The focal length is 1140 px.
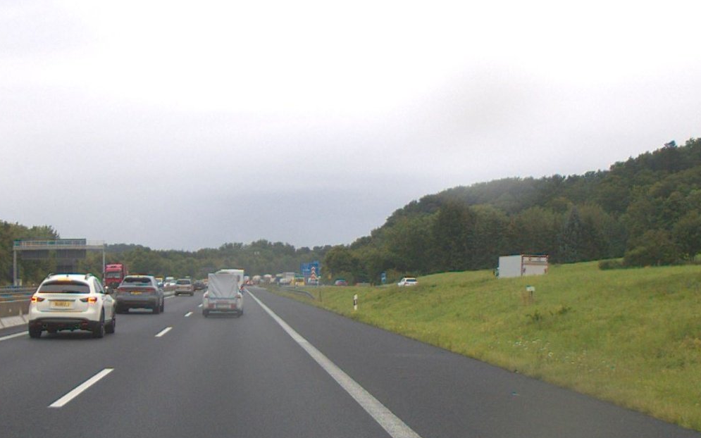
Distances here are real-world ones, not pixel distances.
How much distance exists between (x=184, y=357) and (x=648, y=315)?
38.5 feet

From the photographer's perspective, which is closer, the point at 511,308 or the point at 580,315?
the point at 580,315

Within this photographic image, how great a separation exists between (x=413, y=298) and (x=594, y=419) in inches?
2031

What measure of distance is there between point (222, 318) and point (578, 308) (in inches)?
701

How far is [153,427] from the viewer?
11495mm

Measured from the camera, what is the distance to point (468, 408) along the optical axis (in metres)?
13.9

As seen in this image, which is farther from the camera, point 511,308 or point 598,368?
point 511,308

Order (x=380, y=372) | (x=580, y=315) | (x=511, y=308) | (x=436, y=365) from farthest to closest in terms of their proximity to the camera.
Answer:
(x=511, y=308), (x=580, y=315), (x=436, y=365), (x=380, y=372)

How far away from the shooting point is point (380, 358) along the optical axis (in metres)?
22.8

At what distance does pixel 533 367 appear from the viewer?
20.3 m

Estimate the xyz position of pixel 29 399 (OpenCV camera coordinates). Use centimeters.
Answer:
(-407, 219, 1415)

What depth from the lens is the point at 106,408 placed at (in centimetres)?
1306

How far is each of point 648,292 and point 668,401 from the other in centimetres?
2102

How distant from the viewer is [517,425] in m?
12.3

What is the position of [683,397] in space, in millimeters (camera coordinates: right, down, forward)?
(4258, 2194, 14903)

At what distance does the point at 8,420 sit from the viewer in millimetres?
11991

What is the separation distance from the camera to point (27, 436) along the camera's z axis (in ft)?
35.1

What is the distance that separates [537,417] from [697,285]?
23.0m

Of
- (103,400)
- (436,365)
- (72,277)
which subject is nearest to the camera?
(103,400)

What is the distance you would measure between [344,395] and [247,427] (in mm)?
3717

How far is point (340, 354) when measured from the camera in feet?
77.9

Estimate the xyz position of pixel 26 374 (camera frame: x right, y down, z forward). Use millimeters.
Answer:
(-5184, 2362, 17785)
